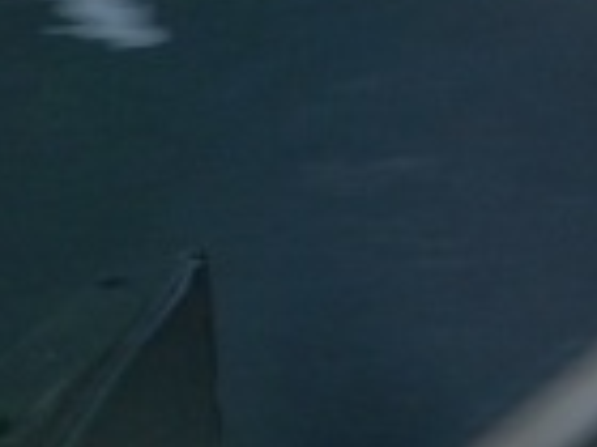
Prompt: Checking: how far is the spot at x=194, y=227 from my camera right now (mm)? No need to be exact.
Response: Approximately 136 millimetres.

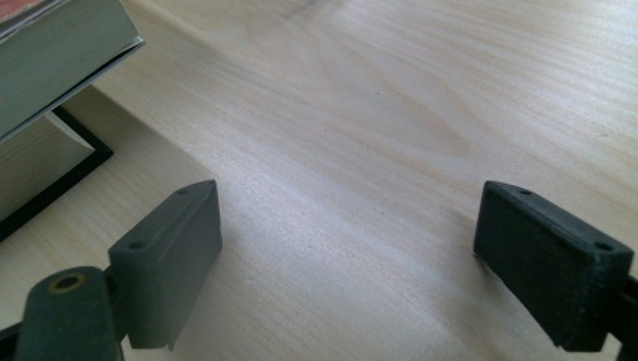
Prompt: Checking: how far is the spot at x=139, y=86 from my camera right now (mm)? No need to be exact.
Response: Approximately 135 millimetres.

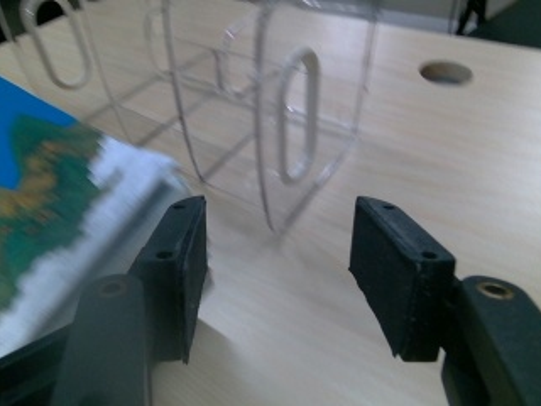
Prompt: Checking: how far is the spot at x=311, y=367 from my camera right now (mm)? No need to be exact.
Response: Approximately 191 millimetres.

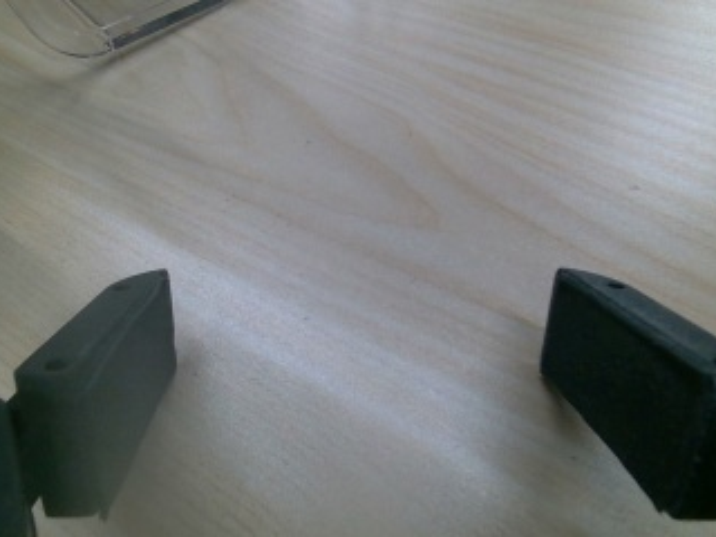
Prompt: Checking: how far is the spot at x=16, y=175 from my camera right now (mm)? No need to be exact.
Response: Approximately 122 millimetres.

